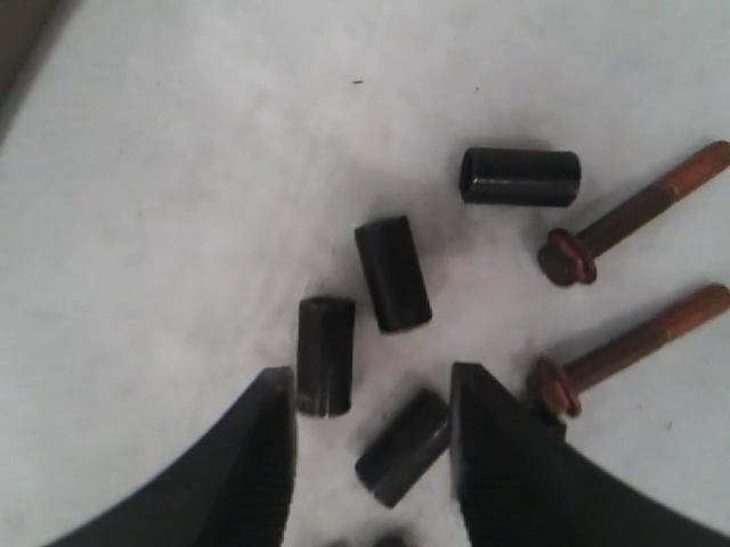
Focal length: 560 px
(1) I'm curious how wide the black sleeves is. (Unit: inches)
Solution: 0.7 inches
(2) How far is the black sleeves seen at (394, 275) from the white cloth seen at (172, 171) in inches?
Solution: 3.0 inches
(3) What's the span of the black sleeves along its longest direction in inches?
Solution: 1.4 inches
